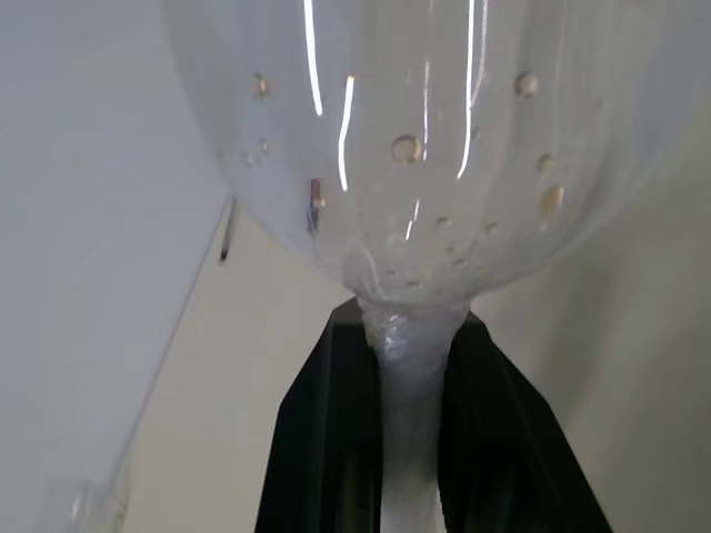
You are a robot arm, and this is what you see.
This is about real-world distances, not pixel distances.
The point at <360, 313> and the point at <363, 375> sit about 0.013 meters from each other.
The z-distance from the camera to the point at <164, 347> is 0.581 meters.
In camera coordinates, the point at <360, 313> has a depth of 0.074 meters.
Of the point at <132, 443> and the point at <423, 284>, the more distant from the viewpoint is the point at <132, 443>.
Between the point at <164, 347> and the point at <132, 443>, the distance is 0.137 meters.
The camera sees the point at <391, 288> at a depth of 0.065 meters.
